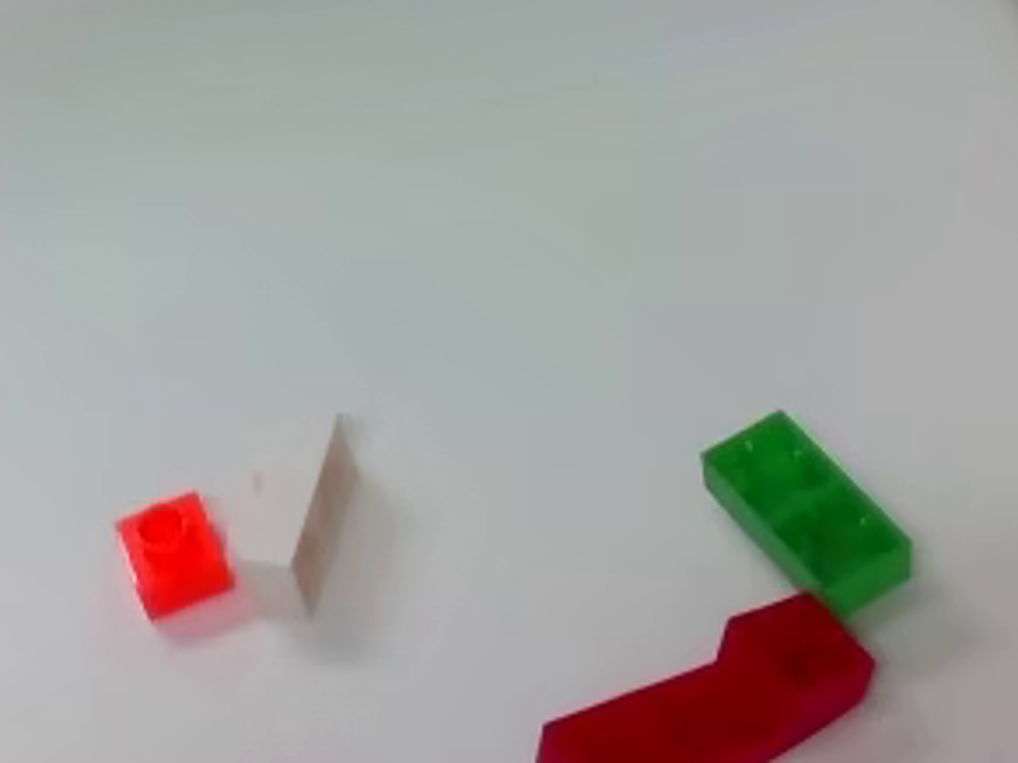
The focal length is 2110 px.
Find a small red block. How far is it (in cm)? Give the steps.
Position in the image: (173, 544)
Edge pixels: (157, 504), (193, 602)
Size in pixels = √((193 − 157)² + (602 − 504)²) = 104 px
Physical size ≈ 1.7 cm
Distance = focal length × physical size / size in pixels = 2110 × 1.7 / 104 = 34.5 cm
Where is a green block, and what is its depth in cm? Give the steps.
Position in the image: (781, 484)
Edge pixels: (734, 439), (882, 592)
Size in pixels = √((882 − 734)² + (592 − 439)²) = 213 px
Physical size ≈ 3.2 cm
Distance = focal length × physical size / size in pixels = 2110 × 3.2 / 213 = 31.7 cm
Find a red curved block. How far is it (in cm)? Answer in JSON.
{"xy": [669, 743], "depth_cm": 30.6}
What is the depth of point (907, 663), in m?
0.316
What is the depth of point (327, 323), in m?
0.389
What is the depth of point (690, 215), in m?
0.387
